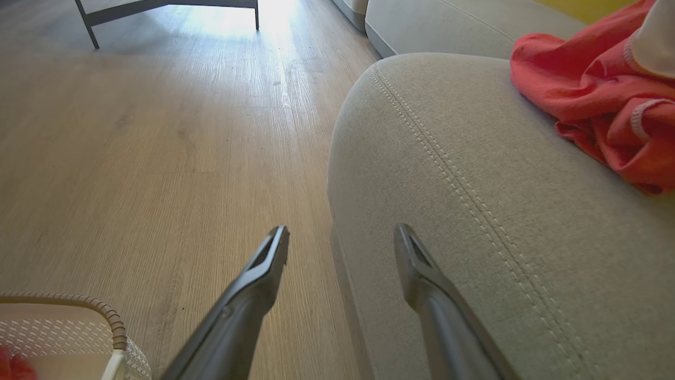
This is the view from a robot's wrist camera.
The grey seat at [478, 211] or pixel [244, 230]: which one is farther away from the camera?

pixel [244, 230]

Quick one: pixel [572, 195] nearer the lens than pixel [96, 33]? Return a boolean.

True

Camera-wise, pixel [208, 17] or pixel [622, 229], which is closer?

pixel [622, 229]

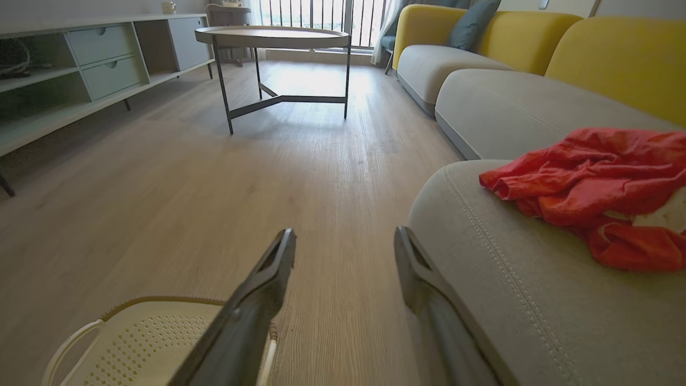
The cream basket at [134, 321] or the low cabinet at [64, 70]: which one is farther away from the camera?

low cabinet

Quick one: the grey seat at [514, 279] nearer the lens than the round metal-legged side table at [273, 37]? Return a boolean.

True

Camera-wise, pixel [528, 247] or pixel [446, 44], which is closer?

pixel [528, 247]

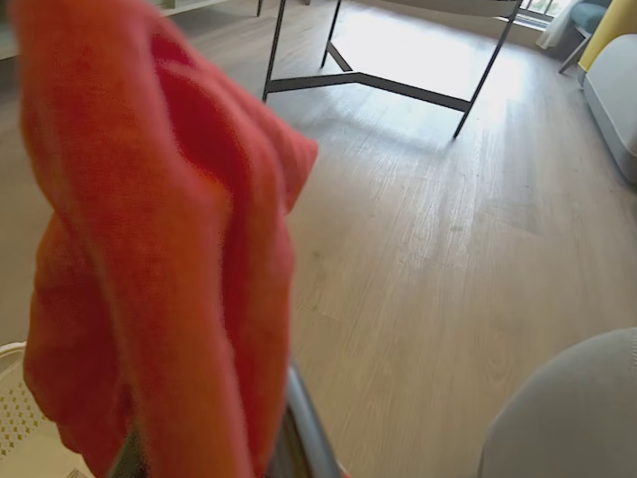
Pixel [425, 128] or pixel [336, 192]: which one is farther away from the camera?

pixel [425, 128]

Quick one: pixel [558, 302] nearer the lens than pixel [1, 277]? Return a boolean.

False

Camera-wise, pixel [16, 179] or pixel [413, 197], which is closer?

pixel [16, 179]

